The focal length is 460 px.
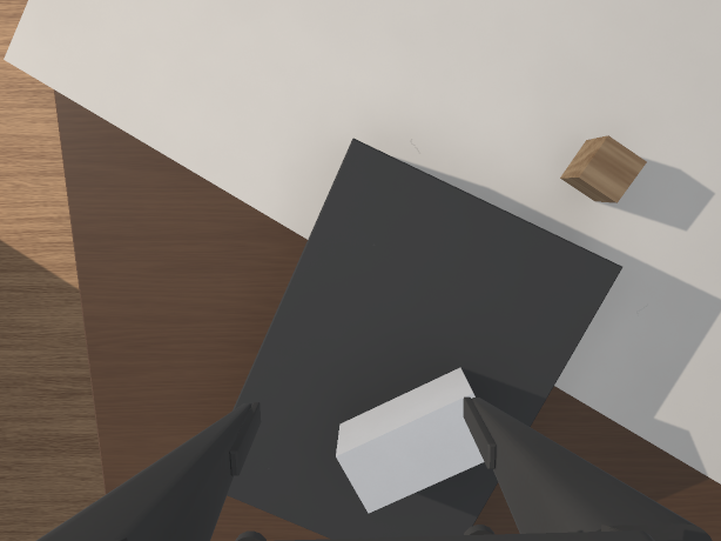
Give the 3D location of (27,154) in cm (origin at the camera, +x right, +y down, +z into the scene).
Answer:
(-65.7, -22.8, 91.8)

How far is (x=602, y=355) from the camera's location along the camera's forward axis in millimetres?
270

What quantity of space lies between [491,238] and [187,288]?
171 mm

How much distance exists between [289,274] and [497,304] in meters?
0.115

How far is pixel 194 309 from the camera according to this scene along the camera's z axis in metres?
0.270

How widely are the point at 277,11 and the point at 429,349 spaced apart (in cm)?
19.0

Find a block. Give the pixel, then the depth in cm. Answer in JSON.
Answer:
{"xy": [409, 442], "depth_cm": 21.1}

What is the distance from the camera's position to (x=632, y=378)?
0.272 meters

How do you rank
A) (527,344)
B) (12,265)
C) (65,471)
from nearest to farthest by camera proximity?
(527,344) < (12,265) < (65,471)

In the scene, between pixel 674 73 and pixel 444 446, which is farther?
pixel 674 73

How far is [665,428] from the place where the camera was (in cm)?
27.7

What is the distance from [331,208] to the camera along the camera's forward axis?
8.72 inches

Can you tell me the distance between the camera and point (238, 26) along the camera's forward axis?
241 mm

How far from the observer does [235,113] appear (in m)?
0.249

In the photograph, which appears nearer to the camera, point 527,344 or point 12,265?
point 527,344

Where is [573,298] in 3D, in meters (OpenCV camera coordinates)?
(0.104, 0.014, 0.227)

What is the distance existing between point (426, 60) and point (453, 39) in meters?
0.017

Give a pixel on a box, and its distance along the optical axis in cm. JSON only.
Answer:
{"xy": [401, 326], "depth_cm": 23.1}

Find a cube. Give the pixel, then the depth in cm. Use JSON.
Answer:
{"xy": [602, 169], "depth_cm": 22.8}

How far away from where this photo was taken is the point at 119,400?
28.1 cm
